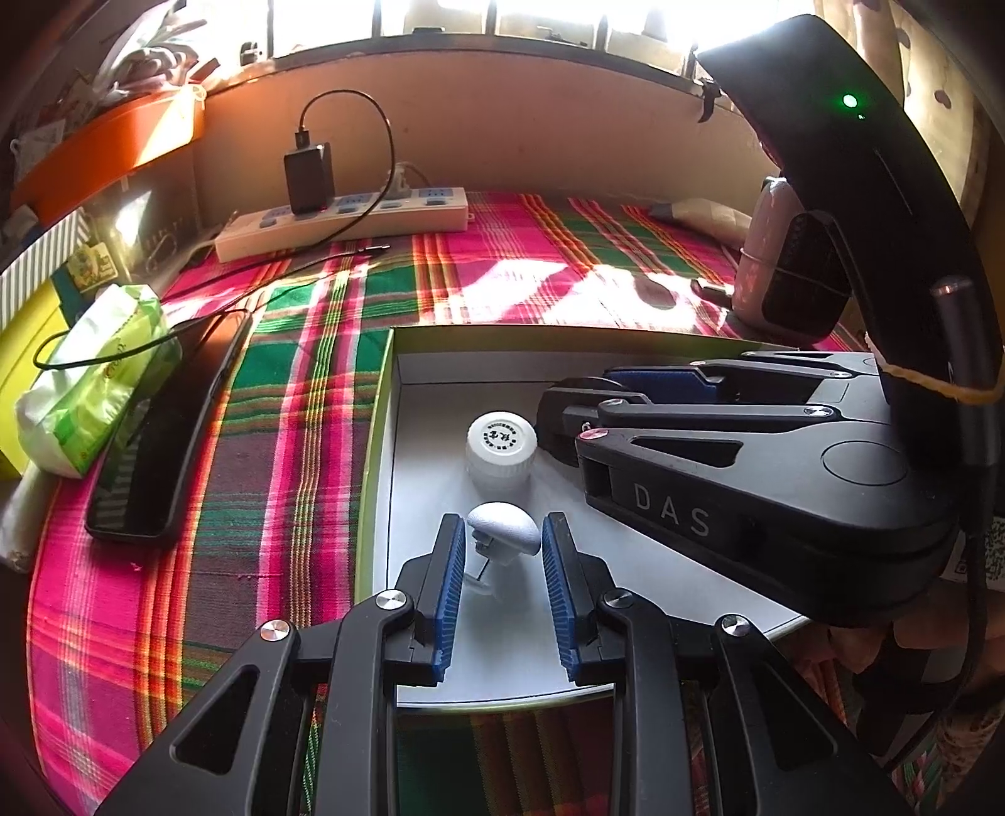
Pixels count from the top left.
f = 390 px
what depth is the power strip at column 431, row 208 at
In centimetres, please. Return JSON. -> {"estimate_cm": 29.8}
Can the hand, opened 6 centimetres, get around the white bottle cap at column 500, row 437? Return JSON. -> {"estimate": true}
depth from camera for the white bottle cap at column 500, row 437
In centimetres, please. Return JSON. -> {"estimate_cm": 14.6}
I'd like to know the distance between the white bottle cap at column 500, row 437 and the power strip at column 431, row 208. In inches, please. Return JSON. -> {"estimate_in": 10.1}
